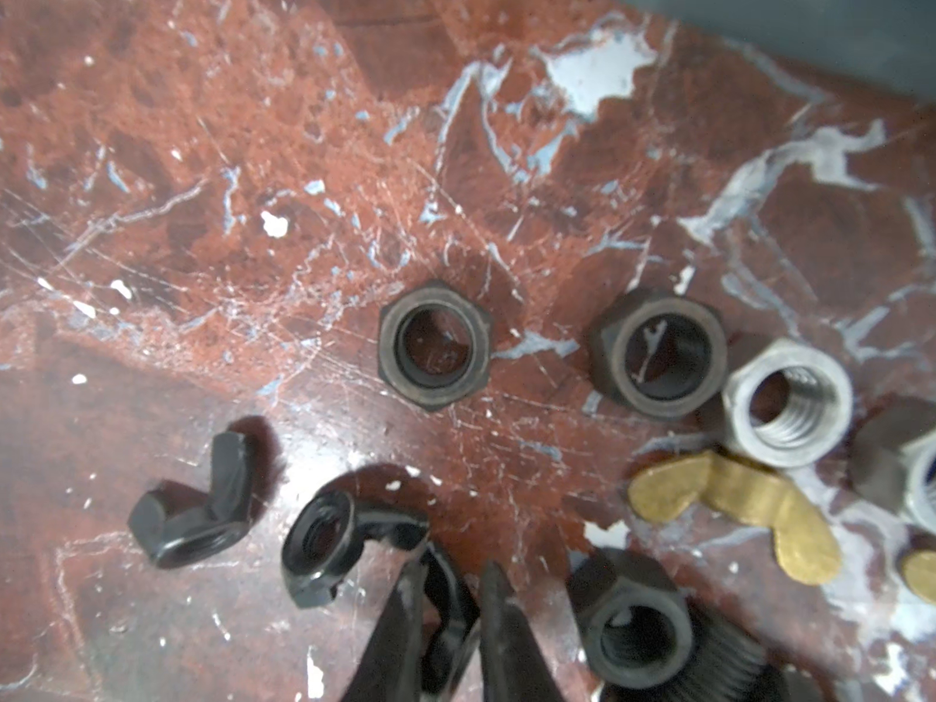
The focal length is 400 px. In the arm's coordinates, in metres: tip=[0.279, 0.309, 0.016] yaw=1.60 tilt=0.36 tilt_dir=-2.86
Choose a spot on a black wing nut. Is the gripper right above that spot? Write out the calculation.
Black wing nut: at (336, 546)
Where the gripper would land: (441, 580)
Error right in the image ≈ -0.023 m
Error up in the image ≈ 0.013 m
Image right, in the arm's axes = (cos(yaw), sin(yaw)) = (cos(1.60), sin(1.60)) = (-0.029, 1.000)
Image up, in the arm's axes = (-sin(yaw), cos(yaw)) = (-1.000, -0.029)
Move = error right · image right + error up · image up = -0.023 · (-0.029, 1.000) + 0.013 · (-1.000, -0.029) = (-0.012, -0.023) m
New position = tip + move = (0.279, 0.309) + (-0.012, -0.023) = (0.267, 0.286) m
Length of the move = √((-0.012)² + (-0.023)²) = 0.026 m
Lined up (within 0.02 m)? 0.026 ≥ 0.02, so no
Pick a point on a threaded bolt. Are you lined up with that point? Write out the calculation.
Threaded bolt: at (725, 665)
Where the gripper would land: (441, 580)
Error right in the image ≈ 0.062 m
Error up in the image ≈ -0.012 m
Image right, in the arm's axes = (cos(yaw), sin(yaw)) = (cos(1.60), sin(1.60)) = (-0.029, 1.000)
Image up, in the arm's axes = (-sin(yaw), cos(yaw)) = (-1.000, -0.029)
Move = error right · image right + error up · image up = 0.062 · (-0.029, 1.000) + (-0.012) · (-1.000, -0.029) = (0.010, 0.062) m
New position = tip + move = (0.279, 0.309) + (0.010, 0.062) = (0.289, 0.371) m
Length of the move = √(0.010² + 0.062²) = 0.063 m
Lined up (within 0.02 m)? 0.063 ≥ 0.02, so no
